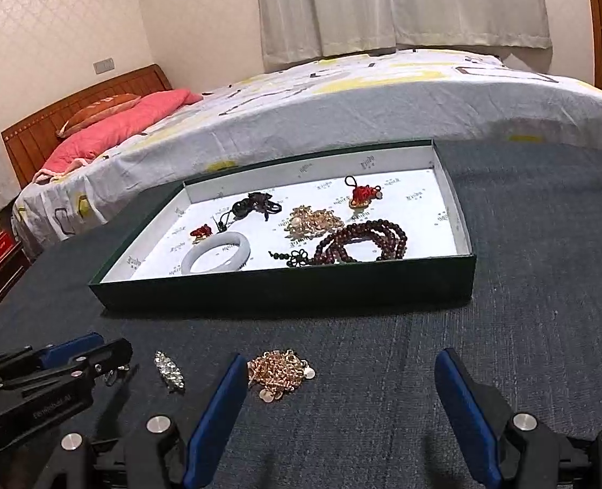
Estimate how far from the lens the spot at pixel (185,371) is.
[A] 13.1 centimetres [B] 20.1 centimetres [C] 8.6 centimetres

B

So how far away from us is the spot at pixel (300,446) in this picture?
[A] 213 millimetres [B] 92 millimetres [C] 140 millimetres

C

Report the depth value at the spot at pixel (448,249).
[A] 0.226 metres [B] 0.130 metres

A

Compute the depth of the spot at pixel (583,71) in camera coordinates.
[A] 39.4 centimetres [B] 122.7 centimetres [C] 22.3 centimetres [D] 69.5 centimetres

B

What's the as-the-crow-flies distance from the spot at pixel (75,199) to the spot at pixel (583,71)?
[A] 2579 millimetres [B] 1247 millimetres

A

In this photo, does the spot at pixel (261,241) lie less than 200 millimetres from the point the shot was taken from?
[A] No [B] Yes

A

